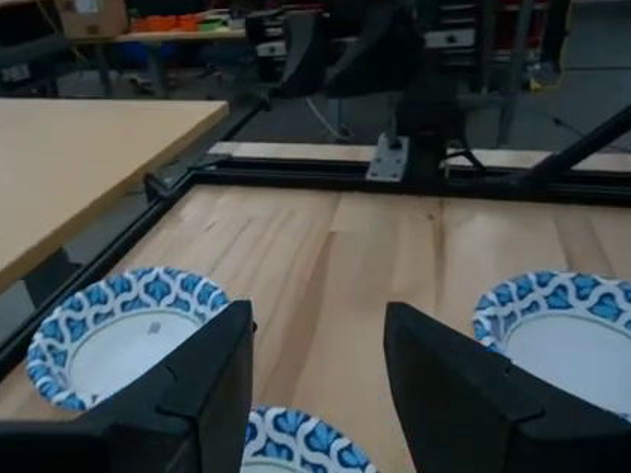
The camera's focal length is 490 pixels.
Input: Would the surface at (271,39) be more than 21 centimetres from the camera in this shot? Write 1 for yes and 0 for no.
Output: 1
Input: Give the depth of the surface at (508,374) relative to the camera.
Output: 7.3 centimetres.
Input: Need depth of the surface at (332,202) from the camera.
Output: 72.4 centimetres.
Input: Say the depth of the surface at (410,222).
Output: 66.4 centimetres.
